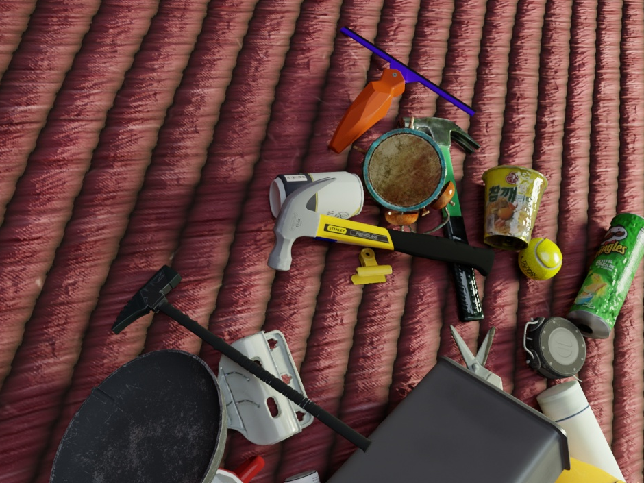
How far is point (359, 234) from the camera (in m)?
0.828
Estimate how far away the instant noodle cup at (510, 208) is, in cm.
95.7
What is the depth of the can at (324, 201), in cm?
84.3
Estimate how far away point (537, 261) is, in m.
0.934
